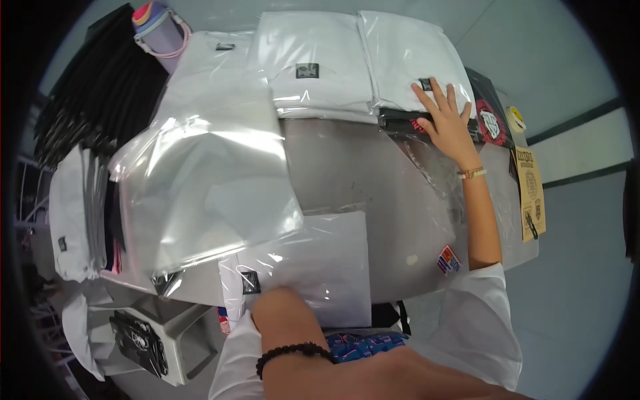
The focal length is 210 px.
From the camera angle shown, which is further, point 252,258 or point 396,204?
point 396,204

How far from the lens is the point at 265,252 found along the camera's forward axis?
1.039 ft

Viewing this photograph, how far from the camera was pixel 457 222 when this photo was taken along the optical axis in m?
0.377

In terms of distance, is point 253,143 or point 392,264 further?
point 392,264

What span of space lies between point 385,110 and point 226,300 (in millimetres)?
442

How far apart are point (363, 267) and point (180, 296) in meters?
0.370

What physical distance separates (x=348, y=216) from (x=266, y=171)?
0.513 feet

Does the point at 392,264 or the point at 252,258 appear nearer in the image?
the point at 252,258

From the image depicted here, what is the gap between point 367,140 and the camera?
0.376 m

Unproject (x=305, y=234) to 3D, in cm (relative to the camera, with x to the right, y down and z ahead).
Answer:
(-3.5, 3.8, 33.0)

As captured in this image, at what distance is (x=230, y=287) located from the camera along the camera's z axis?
0.303 meters

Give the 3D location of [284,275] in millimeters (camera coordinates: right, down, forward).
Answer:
(-69, 105, 315)

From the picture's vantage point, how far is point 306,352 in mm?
118

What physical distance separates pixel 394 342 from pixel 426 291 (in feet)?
0.533

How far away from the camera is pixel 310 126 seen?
1.205 feet

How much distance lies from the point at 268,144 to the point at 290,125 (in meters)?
0.071

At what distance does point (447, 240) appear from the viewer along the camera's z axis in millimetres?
376

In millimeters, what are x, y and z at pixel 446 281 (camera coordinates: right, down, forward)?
(257, 154, 369)

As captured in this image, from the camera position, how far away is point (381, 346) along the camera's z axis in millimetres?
242

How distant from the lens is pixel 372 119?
1.093 ft

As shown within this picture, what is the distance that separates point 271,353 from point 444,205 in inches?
15.99
